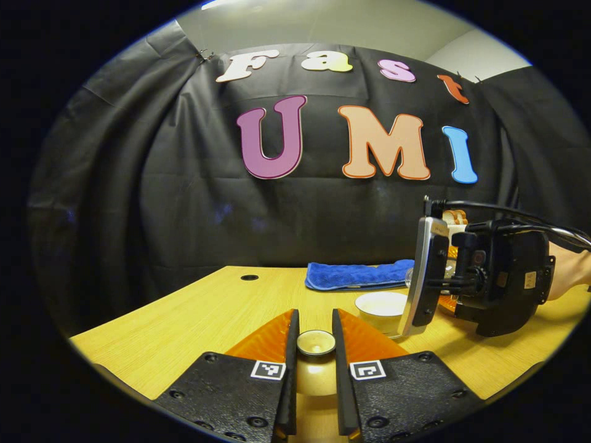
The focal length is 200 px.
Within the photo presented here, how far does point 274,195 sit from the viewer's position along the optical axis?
652mm

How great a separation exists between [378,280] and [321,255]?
28.4 centimetres

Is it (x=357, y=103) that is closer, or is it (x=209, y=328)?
(x=209, y=328)

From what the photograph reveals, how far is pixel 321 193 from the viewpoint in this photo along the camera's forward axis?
63.0 centimetres

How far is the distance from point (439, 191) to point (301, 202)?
0.519m

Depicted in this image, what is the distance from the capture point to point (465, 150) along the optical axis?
1.812ft

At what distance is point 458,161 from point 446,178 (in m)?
0.128

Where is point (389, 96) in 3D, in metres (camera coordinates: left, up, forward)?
(-0.364, 0.593, 0.583)

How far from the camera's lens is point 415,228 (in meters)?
0.605

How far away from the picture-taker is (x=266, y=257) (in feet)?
2.222

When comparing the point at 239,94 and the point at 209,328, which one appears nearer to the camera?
the point at 209,328

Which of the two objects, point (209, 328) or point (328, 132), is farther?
point (328, 132)

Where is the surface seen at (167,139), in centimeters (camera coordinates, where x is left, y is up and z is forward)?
(52.4, 36.8, 60.1)

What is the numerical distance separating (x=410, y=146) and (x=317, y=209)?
440mm

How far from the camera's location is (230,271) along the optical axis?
63.8cm

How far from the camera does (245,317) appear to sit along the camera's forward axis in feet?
0.982

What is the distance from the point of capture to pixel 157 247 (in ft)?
1.945
